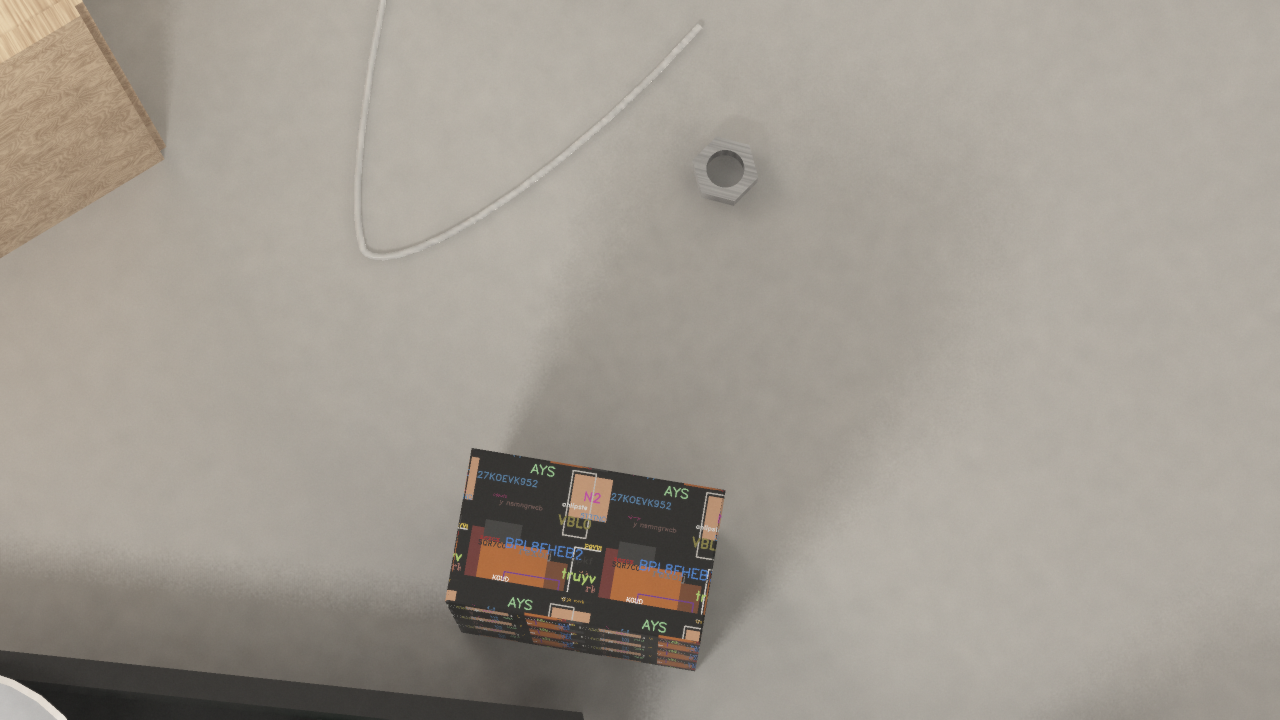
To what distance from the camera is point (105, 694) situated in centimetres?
201.8

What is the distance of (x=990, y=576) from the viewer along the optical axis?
2048mm

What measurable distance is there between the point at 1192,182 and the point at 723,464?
0.24 meters

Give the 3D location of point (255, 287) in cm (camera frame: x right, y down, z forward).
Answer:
(-16.8, -3.2, 206.4)

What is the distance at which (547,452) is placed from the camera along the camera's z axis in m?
2.06

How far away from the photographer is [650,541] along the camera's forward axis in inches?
73.71

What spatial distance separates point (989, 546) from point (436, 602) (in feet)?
0.79

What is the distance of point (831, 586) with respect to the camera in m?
2.05

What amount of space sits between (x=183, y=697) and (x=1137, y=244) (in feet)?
1.51

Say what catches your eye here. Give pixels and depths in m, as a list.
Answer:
- nut (730, 150): 2.058 m

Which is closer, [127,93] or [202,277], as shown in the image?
[127,93]

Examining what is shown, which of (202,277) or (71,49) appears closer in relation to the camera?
(71,49)

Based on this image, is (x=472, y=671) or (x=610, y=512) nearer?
(x=610, y=512)

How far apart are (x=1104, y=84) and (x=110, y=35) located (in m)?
0.44

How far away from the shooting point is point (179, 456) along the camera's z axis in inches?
80.89

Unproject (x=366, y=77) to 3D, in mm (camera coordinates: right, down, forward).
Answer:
(-120, -124, 2073)

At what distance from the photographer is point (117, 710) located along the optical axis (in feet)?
6.68

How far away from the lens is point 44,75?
181.1 cm
